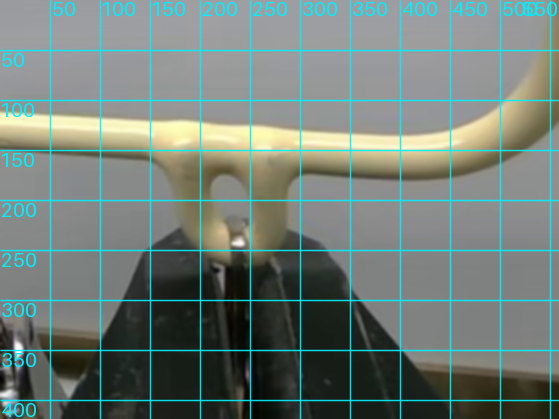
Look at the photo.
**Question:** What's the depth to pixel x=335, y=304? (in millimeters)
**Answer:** 78

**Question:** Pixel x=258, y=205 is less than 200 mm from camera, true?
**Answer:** Yep.

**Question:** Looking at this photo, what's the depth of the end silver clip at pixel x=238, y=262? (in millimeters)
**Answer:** 84

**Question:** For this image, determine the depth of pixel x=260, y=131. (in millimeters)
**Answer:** 78

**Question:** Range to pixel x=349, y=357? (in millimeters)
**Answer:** 72

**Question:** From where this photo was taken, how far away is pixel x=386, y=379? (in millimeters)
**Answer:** 71

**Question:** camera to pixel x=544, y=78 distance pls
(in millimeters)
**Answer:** 74

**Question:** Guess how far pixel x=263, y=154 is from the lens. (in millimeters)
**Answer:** 77

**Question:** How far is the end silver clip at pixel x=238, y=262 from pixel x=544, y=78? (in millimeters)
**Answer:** 35

